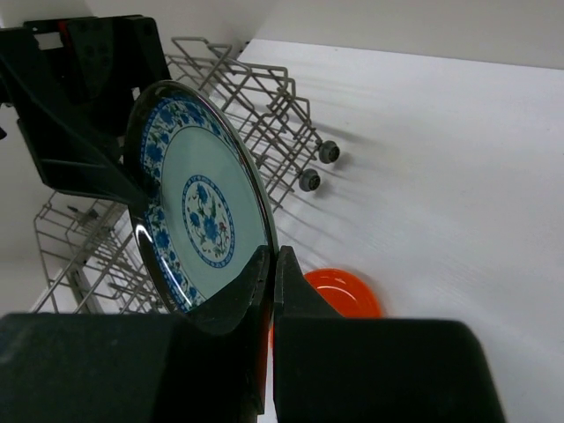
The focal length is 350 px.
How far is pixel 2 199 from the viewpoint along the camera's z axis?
70.9cm

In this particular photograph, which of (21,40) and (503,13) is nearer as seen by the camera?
(21,40)

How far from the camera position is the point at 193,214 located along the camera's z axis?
0.197 metres

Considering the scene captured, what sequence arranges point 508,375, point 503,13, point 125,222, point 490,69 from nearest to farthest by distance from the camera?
point 508,375 < point 503,13 < point 490,69 < point 125,222

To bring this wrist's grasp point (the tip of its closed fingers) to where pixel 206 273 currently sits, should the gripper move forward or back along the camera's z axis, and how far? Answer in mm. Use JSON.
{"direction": "forward", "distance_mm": 50}

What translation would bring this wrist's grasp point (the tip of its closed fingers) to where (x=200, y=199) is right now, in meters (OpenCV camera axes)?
(-0.042, -0.024, 0.036)

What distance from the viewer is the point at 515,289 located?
351 mm

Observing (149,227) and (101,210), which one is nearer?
(149,227)

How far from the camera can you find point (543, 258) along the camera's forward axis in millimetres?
350

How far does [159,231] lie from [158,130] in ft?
0.230

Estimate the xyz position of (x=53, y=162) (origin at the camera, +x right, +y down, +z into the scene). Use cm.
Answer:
(-15.6, -3.1, 22.6)

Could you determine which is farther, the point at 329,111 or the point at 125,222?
the point at 125,222

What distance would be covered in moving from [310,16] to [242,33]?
0.298 metres

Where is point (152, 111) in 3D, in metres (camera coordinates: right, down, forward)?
(-0.074, -0.053, 0.186)

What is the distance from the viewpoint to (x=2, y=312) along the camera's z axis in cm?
79.5

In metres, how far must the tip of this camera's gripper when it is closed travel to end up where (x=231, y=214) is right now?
0.032

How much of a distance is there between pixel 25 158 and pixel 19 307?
1.216 feet

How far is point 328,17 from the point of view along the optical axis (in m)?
0.611

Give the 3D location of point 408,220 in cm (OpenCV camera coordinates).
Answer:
(15.2, 1.5, 44.3)

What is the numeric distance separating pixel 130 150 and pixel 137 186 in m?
0.024

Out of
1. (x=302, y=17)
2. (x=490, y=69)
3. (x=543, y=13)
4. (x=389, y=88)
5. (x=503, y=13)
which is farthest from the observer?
(x=302, y=17)

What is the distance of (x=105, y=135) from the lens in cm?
25.5

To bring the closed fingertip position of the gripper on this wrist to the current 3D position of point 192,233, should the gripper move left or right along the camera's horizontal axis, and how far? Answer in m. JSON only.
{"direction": "left", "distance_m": 0.051}

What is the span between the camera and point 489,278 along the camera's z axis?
0.367 m

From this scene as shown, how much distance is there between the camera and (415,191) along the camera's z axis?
455 millimetres

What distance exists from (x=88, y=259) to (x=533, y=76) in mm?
914

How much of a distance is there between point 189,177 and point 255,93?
24.00 inches
